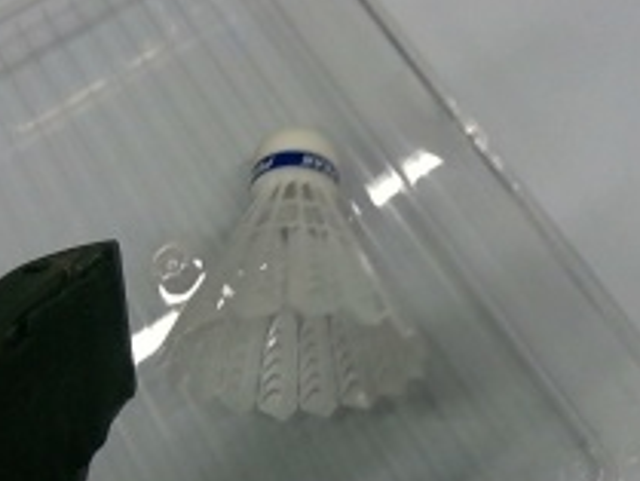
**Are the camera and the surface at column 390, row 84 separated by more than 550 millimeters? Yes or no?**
No.

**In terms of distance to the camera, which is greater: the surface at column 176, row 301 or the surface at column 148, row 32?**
The surface at column 148, row 32.

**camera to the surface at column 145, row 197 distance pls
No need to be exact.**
Approx. 225 millimeters.

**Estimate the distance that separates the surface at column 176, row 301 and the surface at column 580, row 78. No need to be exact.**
Approx. 150 millimeters.

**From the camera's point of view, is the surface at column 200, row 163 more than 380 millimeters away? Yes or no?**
No.

